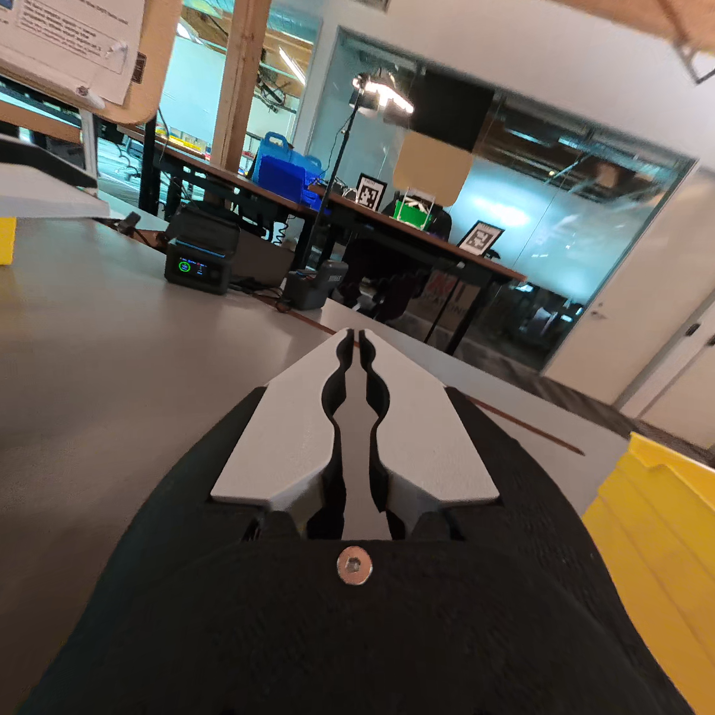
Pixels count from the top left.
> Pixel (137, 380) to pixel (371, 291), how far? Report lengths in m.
approx 2.3 m
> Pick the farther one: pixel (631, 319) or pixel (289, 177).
pixel (631, 319)
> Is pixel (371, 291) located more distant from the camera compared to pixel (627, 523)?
yes
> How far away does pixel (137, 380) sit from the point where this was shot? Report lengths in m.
The camera is 0.2 m from pixel (137, 380).
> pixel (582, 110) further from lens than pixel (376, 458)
yes
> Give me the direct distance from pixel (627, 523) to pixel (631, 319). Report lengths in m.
Roughly 4.3 m.
